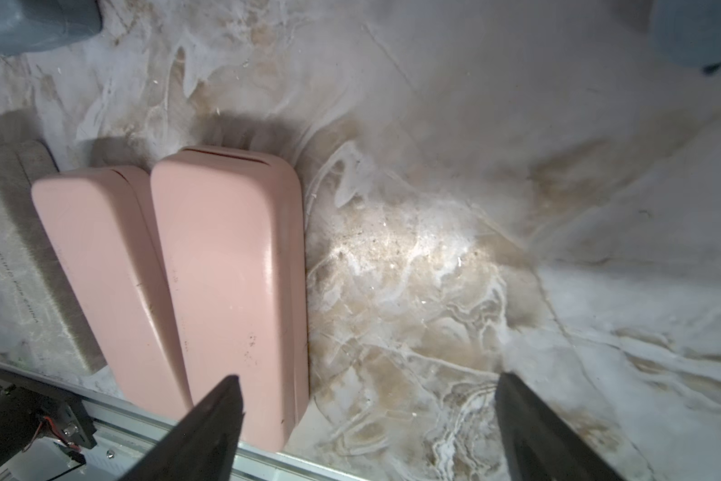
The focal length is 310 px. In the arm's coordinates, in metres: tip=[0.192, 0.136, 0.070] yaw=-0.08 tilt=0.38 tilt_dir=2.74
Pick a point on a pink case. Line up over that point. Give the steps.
Pink case: at (227, 196)
Going straight down, the gripper lands at: (417, 288)
Error right in the image ≈ -0.075 m
Error up in the image ≈ 0.043 m
Image right, in the arm's axes = (cos(yaw), sin(yaw)) = (cos(-0.08), sin(-0.08)) = (0.997, -0.080)
Image up, in the arm's axes = (-sin(yaw), cos(yaw)) = (0.080, 0.997)
Move = error right · image right + error up · image up = -0.075 · (0.997, -0.080) + 0.043 · (0.080, 0.997) = (-0.071, 0.049) m
New position = tip + move = (0.192, 0.136) + (-0.071, 0.049) = (0.121, 0.185) m
Distance to move = √((-0.071)² + 0.049²) = 0.086 m
Lined up before the move (within 0.02 m)? 0.086 ≥ 0.02, so no
